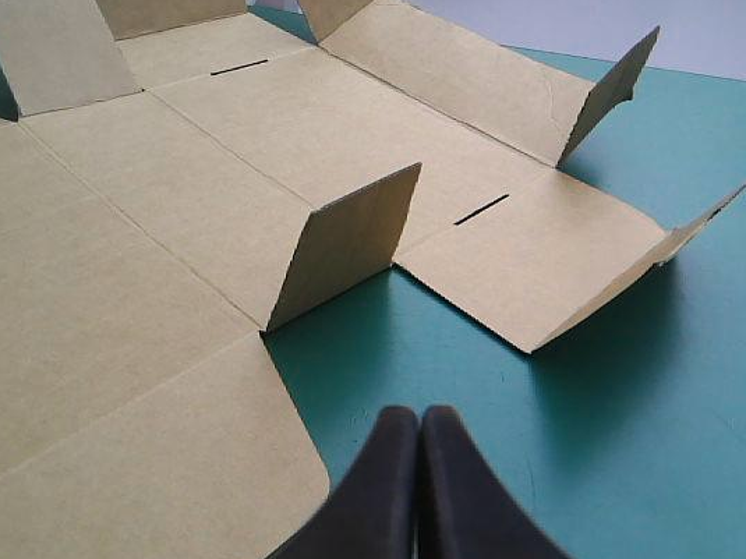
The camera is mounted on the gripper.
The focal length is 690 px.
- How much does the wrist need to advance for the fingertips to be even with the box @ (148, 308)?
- 22.4 centimeters
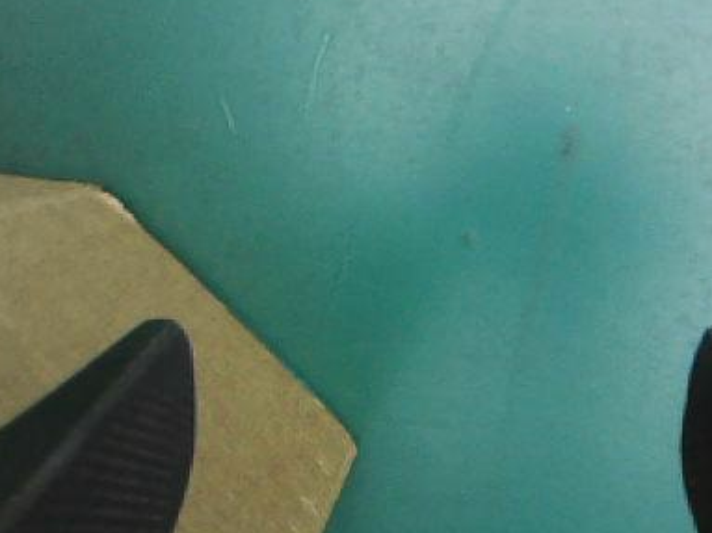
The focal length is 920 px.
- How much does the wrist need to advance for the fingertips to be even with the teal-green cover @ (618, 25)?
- 13.4 centimeters
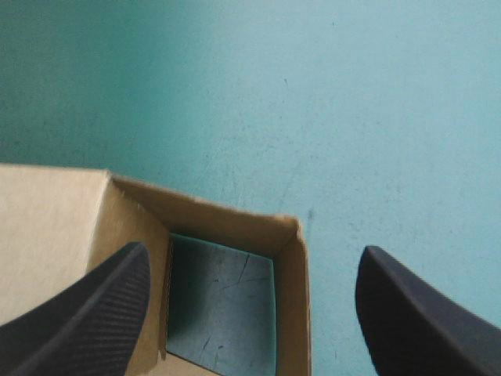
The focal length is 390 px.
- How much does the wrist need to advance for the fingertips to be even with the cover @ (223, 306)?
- 18.7 centimeters
